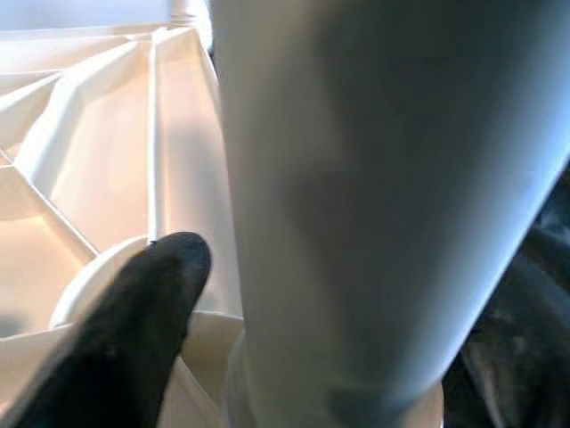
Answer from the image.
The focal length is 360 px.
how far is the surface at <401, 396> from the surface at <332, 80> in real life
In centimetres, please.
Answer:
5.5 cm
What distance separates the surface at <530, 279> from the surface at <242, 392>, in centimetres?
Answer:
6.3 cm
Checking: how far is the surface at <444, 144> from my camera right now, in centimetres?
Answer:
3.7 cm
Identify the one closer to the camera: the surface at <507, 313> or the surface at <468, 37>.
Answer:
The surface at <468, 37>
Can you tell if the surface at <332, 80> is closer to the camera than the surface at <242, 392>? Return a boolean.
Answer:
True
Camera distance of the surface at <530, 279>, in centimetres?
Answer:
6.4 cm
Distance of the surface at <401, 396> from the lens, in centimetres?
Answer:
6.2 cm
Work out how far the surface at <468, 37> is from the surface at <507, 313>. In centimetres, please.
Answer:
5.2 cm
